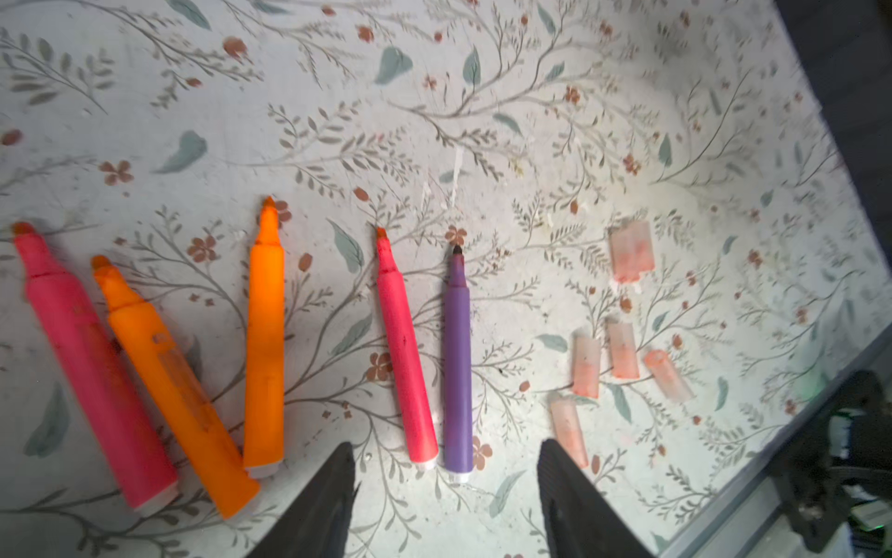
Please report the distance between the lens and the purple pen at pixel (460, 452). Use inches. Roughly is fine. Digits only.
7

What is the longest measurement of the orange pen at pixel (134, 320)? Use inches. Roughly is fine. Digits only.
5

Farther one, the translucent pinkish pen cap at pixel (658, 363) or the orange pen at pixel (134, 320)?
translucent pinkish pen cap

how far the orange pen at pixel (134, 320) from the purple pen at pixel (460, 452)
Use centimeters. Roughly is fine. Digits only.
16

